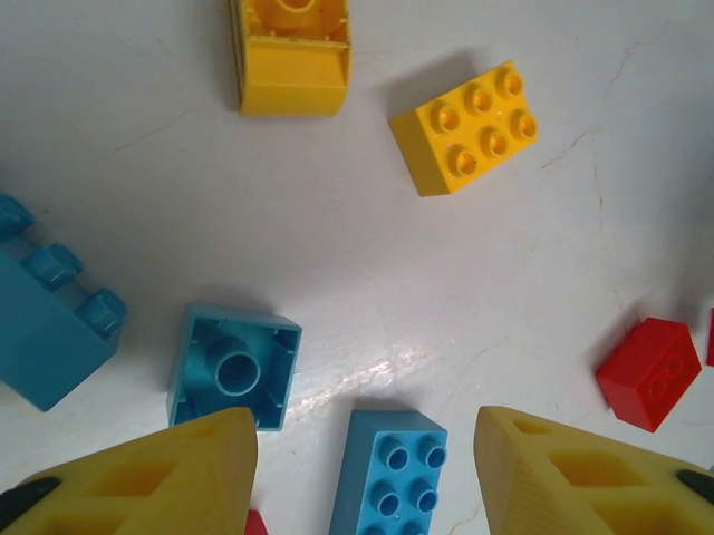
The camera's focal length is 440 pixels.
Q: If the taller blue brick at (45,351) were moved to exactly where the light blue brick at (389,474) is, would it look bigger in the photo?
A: No
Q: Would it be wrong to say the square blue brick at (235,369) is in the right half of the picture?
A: Yes
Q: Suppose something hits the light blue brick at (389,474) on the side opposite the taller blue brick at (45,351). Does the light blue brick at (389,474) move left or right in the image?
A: Left
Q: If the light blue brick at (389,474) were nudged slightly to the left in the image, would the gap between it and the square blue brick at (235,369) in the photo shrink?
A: Yes
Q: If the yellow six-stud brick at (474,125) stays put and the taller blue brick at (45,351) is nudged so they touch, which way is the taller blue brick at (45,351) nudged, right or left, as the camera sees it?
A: Right
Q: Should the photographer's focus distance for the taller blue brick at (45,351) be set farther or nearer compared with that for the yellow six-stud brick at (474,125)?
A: Nearer
